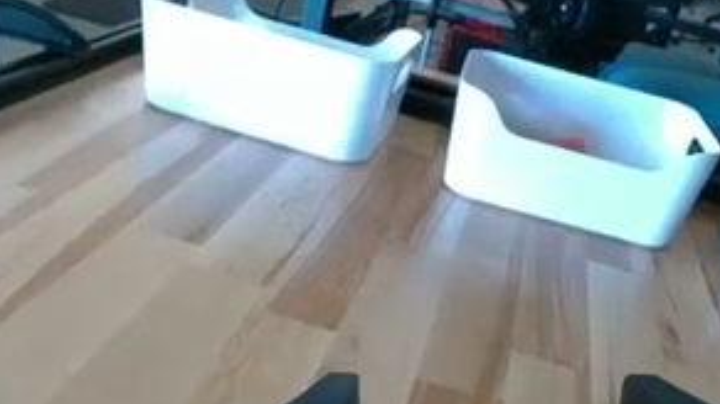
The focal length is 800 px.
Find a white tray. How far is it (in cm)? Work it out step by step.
Location: (265, 80)
Edges: (144, 29), (398, 103)
Size in pixels = sqrt((398 - 144)^2 + (103 - 29)^2) = 265 px
True size ≈ 19.0 cm
Depth = focal length * true size / size in pixels = 800 * 19.0 / 265 = 57.4 cm
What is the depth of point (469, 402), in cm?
37.6
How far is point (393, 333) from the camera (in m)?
0.41
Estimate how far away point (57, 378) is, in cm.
32.5
